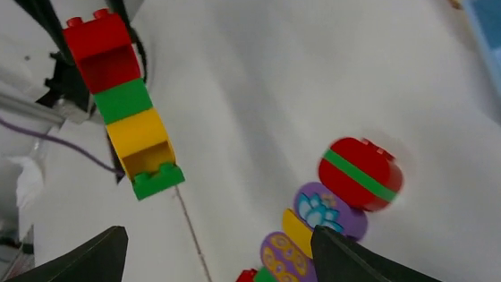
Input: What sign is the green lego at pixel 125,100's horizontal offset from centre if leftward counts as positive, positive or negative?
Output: Positive.
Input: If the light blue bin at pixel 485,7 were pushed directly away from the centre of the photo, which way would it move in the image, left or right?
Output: Right.
